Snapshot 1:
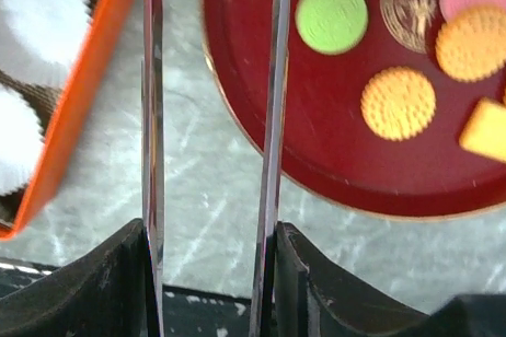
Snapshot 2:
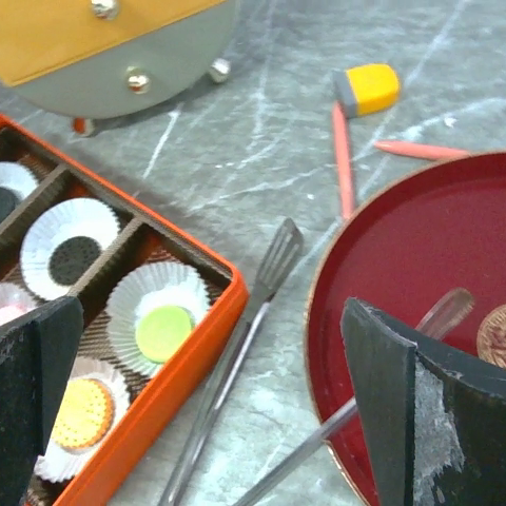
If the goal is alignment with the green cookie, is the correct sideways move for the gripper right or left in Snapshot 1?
Right
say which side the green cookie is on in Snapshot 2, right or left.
Left
